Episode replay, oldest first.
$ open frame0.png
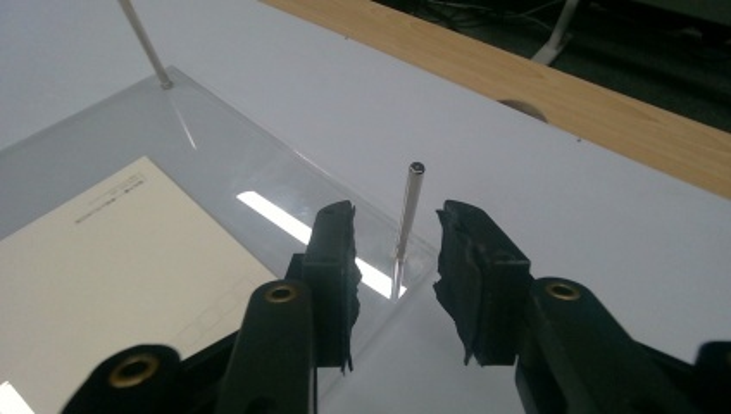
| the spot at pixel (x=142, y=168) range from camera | 9 inches |
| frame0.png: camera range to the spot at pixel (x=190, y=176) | 9 inches |
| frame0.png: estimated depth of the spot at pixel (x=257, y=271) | 8 inches |
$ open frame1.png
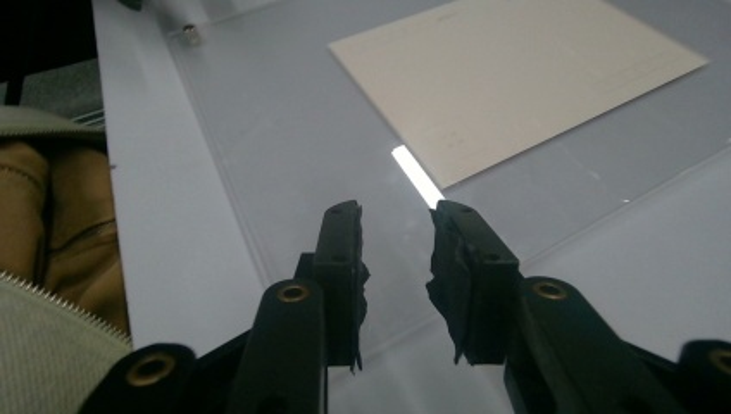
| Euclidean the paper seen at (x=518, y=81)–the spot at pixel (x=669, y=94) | 3 inches |
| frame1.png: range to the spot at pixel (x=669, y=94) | 8 inches |
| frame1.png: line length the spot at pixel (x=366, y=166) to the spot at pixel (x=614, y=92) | 6 inches |
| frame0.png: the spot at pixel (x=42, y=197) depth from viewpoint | 9 inches |
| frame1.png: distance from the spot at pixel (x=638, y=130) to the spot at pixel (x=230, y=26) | 10 inches |
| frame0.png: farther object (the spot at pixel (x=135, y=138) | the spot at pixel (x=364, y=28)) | the spot at pixel (x=364, y=28) |
